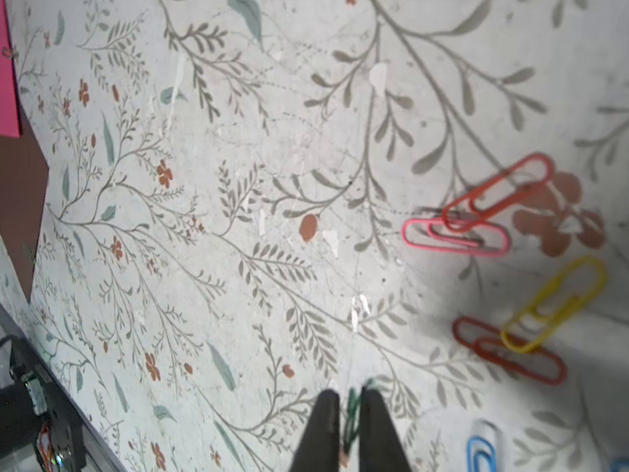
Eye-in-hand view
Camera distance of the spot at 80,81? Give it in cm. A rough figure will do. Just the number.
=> 26
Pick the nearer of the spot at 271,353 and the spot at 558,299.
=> spot at 558,299
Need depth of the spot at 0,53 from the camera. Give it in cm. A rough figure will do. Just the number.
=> 37
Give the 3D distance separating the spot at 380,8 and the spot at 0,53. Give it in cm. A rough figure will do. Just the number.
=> 41
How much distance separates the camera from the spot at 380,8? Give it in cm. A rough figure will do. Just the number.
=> 10
